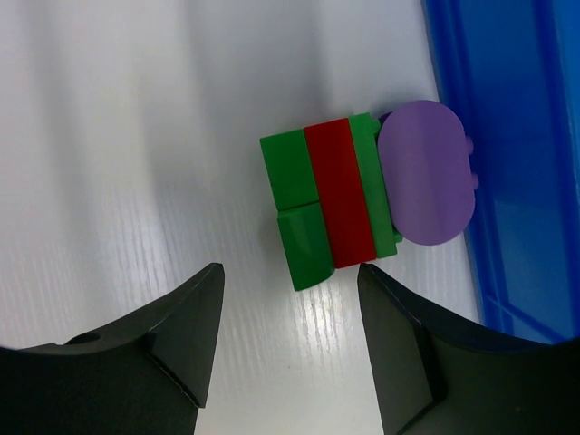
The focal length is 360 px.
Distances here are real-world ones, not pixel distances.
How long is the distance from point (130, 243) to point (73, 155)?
0.051 m

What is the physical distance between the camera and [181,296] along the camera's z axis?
4.08 inches

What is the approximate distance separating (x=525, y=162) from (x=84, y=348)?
143 mm

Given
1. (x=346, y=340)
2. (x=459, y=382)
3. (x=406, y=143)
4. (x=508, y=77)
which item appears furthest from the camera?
(x=346, y=340)

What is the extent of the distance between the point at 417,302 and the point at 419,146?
76mm

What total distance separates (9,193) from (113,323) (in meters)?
0.142

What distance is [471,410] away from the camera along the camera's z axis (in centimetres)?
6.2

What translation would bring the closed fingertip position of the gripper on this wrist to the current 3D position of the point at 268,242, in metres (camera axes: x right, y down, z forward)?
(-0.012, -0.011, 0.036)

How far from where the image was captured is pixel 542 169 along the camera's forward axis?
0.117m

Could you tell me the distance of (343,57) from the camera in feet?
0.563

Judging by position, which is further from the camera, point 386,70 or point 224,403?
point 224,403

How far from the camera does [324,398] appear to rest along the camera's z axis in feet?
0.658

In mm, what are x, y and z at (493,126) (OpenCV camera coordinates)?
(79, -39, 142)

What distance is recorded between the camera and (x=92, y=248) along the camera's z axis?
18.3cm

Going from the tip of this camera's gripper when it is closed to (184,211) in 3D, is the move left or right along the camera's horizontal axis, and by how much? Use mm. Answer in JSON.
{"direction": "left", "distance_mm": 54}

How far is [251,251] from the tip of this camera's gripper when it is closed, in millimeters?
43

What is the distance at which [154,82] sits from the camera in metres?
0.171

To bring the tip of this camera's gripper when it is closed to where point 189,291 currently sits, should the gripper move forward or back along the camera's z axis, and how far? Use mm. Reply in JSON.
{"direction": "back", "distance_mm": 40}

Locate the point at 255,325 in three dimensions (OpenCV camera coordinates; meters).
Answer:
(-0.022, 0.056, 0.192)

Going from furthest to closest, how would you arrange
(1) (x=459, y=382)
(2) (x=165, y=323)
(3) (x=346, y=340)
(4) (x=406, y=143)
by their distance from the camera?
(3) (x=346, y=340), (4) (x=406, y=143), (2) (x=165, y=323), (1) (x=459, y=382)

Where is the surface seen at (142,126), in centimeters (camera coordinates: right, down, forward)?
(-7.6, -4.7, 17.4)

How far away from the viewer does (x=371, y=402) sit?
202 millimetres

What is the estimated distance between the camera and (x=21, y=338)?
19.0 cm

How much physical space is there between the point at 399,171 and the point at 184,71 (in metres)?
0.112

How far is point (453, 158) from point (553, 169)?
4.4cm

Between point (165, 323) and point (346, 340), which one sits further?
point (346, 340)
